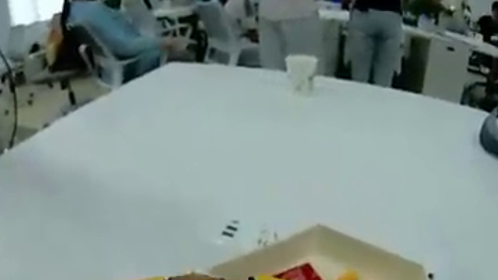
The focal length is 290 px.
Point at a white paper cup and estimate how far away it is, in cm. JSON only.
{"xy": [301, 64], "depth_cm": 61.1}
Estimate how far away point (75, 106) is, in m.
2.363
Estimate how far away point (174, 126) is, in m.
0.540
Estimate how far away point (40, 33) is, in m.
3.895
